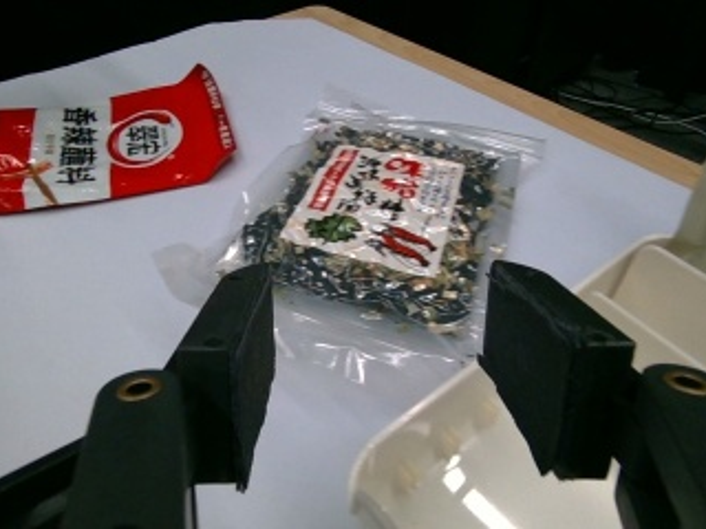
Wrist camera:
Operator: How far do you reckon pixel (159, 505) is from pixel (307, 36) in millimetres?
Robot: 596
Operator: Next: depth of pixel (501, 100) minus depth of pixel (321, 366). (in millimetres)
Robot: 226
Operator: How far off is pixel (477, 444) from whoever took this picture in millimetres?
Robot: 223
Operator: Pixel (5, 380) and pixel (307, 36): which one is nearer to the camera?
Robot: pixel (5, 380)
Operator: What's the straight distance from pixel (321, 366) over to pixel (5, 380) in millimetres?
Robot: 169
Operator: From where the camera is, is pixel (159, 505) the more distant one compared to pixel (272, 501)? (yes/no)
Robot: no
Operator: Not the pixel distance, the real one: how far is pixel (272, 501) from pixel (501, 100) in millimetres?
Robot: 424
